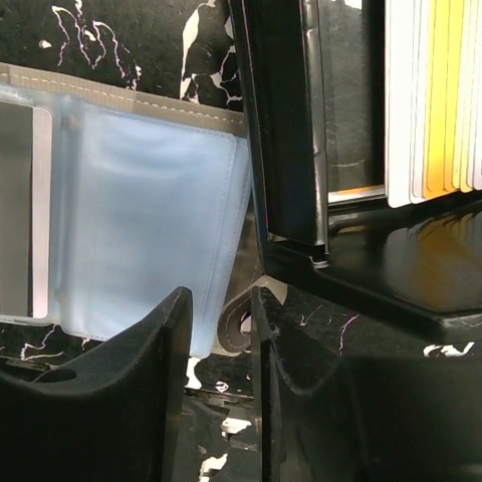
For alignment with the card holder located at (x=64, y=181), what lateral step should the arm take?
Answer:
left 5.8 centimeters
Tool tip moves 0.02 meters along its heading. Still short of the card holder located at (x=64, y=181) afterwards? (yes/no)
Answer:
yes
